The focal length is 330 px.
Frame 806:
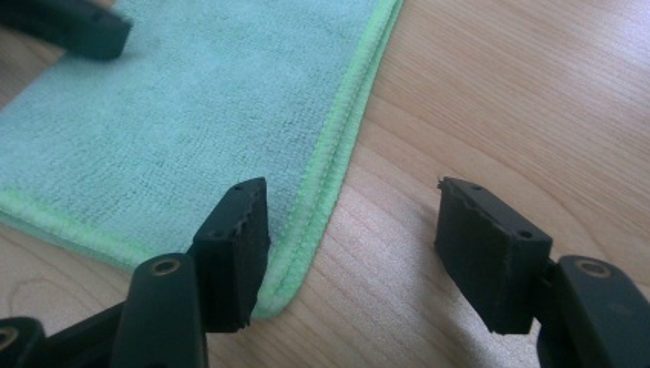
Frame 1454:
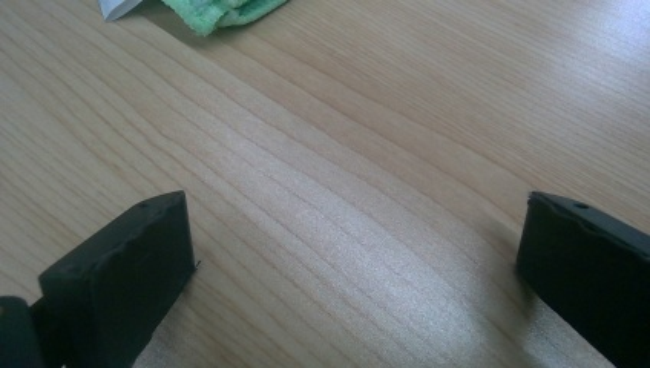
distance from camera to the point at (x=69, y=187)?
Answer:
Around 0.107 m.
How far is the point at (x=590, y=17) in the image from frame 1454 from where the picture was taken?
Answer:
About 0.143 m from the camera.
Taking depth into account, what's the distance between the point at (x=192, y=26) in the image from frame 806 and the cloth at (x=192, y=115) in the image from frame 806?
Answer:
It's about 0.055 m.
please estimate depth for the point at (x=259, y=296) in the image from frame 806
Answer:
The camera is 0.098 m from the point at (x=259, y=296) in the image from frame 806.
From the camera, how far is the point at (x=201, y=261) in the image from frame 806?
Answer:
Looks like 0.065 m.
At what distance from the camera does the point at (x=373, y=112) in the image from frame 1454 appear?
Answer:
Close to 0.120 m.
